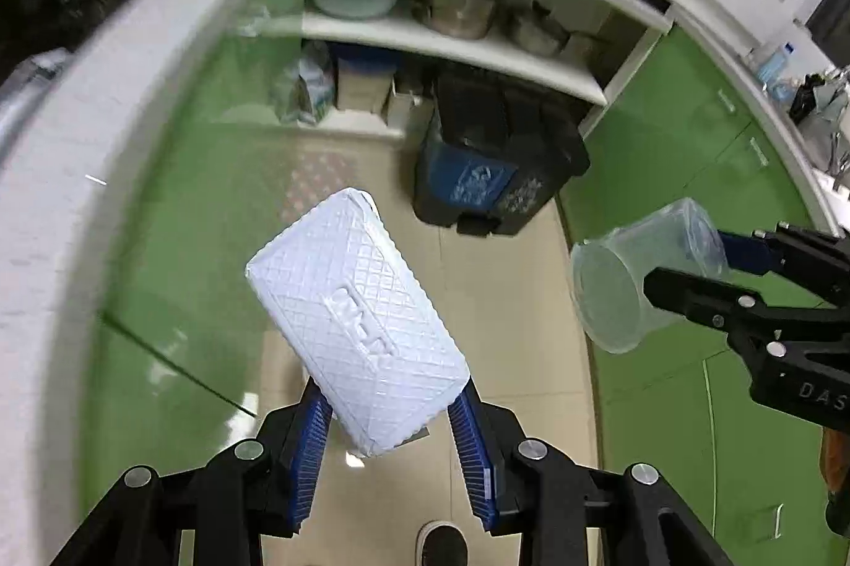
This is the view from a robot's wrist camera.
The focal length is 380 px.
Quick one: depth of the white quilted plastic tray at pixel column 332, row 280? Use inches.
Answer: Approx. 3.7 in
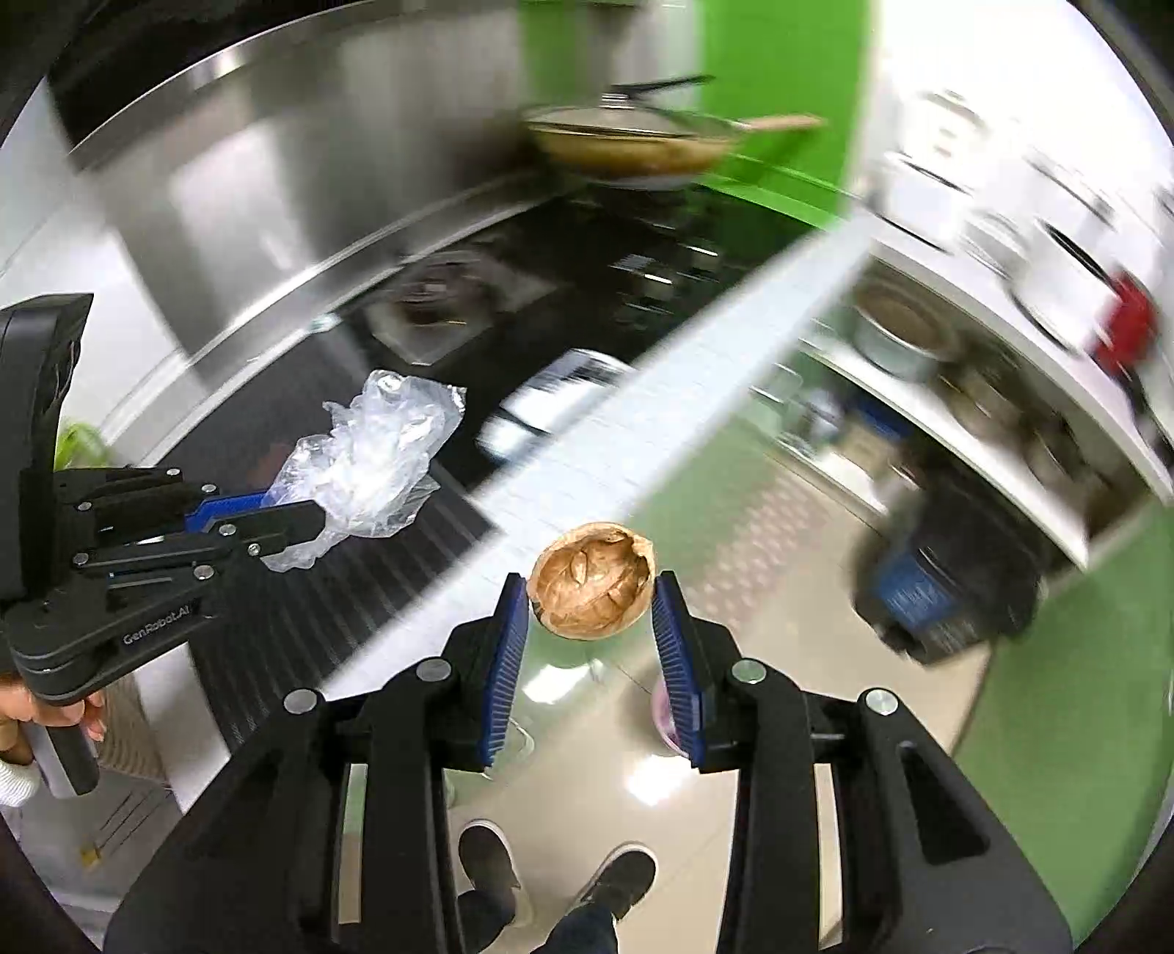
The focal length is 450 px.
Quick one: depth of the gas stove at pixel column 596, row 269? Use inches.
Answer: Approx. 20.9 in
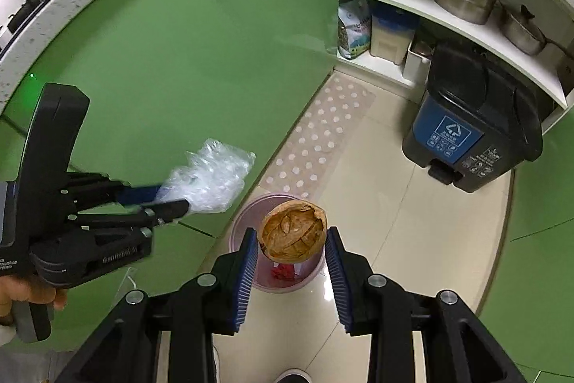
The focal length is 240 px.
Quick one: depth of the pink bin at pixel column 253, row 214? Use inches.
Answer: Approx. 21.6 in
